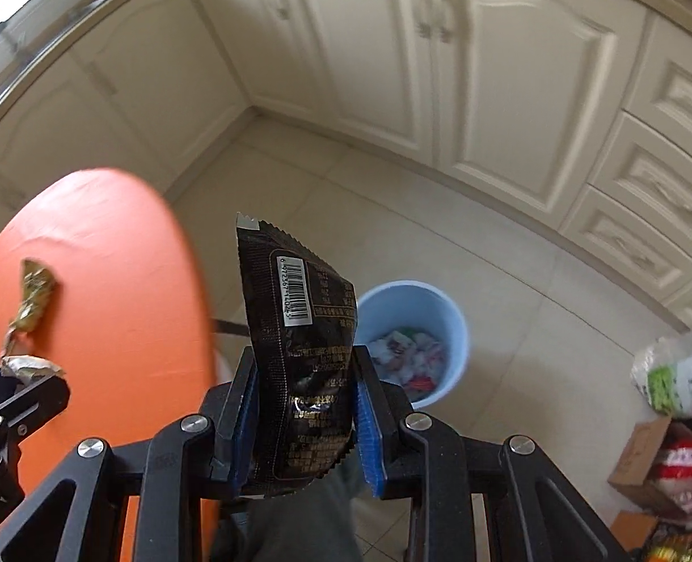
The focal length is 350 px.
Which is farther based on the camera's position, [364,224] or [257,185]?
[257,185]

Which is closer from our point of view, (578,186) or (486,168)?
(578,186)

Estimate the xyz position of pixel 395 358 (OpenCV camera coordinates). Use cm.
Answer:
(11.7, 18.1, 80.3)

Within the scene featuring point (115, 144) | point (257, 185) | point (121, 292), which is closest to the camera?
point (121, 292)

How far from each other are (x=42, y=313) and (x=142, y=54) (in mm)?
918

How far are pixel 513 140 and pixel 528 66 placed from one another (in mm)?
202

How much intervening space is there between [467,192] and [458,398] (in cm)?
57.0

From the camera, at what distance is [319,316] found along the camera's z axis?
103 mm

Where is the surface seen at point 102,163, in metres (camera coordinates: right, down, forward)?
(-0.740, -0.361, 0.840)

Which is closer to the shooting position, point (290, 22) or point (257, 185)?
point (290, 22)

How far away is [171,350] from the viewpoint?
0.660 ft

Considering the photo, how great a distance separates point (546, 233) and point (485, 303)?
0.278 meters

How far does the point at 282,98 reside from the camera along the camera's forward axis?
1.067 meters

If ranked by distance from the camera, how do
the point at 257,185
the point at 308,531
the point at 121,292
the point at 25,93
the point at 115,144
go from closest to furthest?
the point at 121,292, the point at 308,531, the point at 25,93, the point at 115,144, the point at 257,185

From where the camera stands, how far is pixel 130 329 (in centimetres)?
21.3

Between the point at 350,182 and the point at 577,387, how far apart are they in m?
0.894

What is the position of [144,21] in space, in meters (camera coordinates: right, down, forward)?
(-0.557, -0.755, 0.675)

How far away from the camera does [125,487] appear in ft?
0.187

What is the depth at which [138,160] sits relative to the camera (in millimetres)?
946

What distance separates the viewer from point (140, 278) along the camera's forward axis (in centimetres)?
22.9

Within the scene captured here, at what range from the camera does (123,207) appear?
0.265 meters

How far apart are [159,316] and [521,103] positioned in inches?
27.87

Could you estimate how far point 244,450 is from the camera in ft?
0.245
